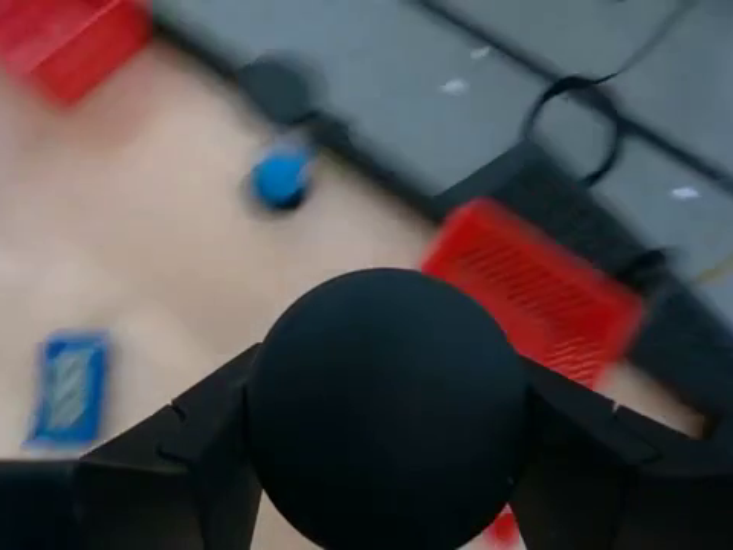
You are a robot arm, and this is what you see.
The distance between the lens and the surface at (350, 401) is 7.5 centimetres.
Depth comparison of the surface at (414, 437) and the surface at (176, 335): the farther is the surface at (176, 335).
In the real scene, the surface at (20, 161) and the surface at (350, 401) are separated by 35.9 centimetres, point to point.
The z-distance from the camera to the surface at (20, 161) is 32.4 centimetres.
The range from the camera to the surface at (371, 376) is 7.6 centimetres.
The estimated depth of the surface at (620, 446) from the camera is 6.3 centimetres.
